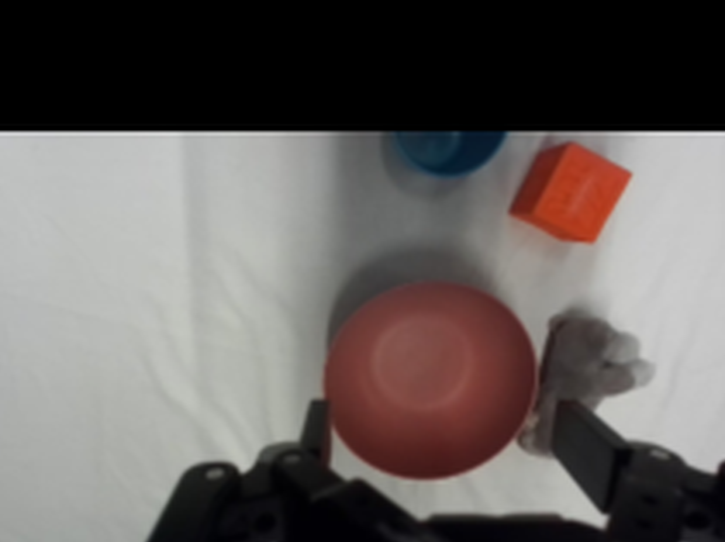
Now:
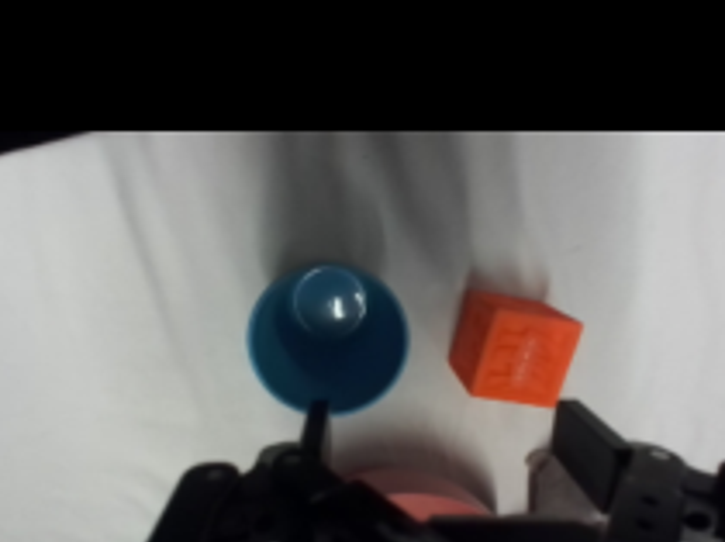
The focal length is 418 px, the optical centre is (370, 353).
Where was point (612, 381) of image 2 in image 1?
[634, 266]
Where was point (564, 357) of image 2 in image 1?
[611, 199]
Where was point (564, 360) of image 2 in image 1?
[610, 202]
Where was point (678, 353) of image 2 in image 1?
[690, 254]
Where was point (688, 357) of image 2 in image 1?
[698, 260]
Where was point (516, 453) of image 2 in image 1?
[542, 314]
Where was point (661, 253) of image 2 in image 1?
[694, 161]
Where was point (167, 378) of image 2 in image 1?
[282, 167]
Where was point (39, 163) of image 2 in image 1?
out of view
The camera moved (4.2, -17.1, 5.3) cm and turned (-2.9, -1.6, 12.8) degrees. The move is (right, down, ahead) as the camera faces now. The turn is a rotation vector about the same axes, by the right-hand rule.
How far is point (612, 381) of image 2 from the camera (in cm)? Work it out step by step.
In image 1: (634, 266)
Lens distortion: small
Without the rotation = (634, 266) rotated by (2.9, 1.6, -12.8) degrees = (626, 182)
Shift in y = 182 − 381 = -199 px
Pixels from centre = 182 − 353 = -171 px
Depth = (focal length × move down − pixels from centre × move ahead) ÷ shift = (418 × (-17.1) − (-171) × 5.3) ÷ (-199) = (-7147.8 − (-906.3)) ÷ (-199) = -6241.5 ÷ (-199) = 31.4 cm
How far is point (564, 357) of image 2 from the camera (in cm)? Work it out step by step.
In image 1: (611, 199)
Lens distortion: small
Without the rotation = (611, 199) rotated by (2.9, 1.6, -12.8) degrees = (588, 119)
Shift in y = 119 − 357 = -238 px
Pixels from centre = 119 − 353 = -234 px
Depth = (focal length × move down − pixels from centre × move ahead) ÷ shift = (418 × (-17.1) − (-234) × 5.3) ÷ (-238) = (-7147.8 − (-1240.2)) ÷ (-238) = -5907.6 ÷ (-238) = 24.8 cm
